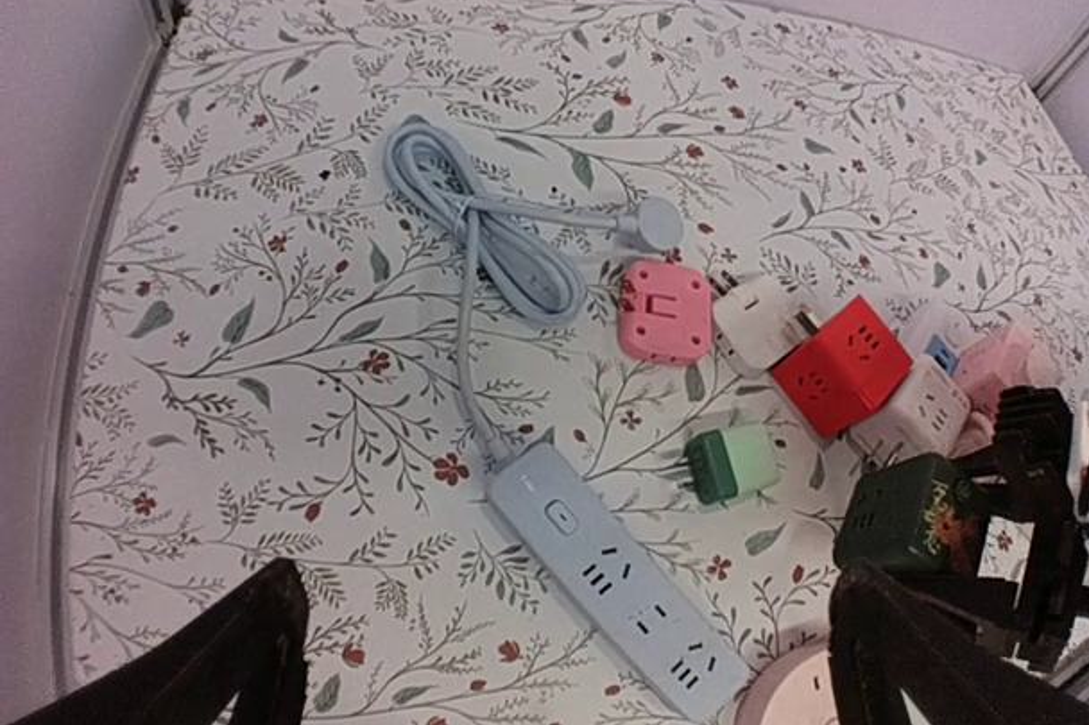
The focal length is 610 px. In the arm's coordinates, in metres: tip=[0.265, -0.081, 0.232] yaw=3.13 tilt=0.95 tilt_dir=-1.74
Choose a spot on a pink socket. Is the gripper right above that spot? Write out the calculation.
Pink socket: at (667, 299)
Where the gripper would land: (474, 598)
Gap right in the image ≈ 0.110 m
Gap up in the image ≈ 0.181 m
Image right, in the arm's axes = (cos(yaw), sin(yaw)) = (cos(3.13), sin(3.13)) = (-1.000, 0.012)
Image up, in the arm's axes = (-sin(yaw), cos(yaw)) = (-0.012, -1.000)
Move = gap right · image right + gap up · image up = 0.110 · (-1.000, 0.012) + 0.181 · (-0.012, -1.000) = (-0.112, -0.180) m
New position = tip + move = (0.265, -0.081) + (-0.112, -0.180) = (0.153, -0.261) m
Distance to move = √((-0.112)² + (-0.180)²) = 0.212 m
Lined up (within 0.02 m)? 0.212 ≥ 0.02, so no
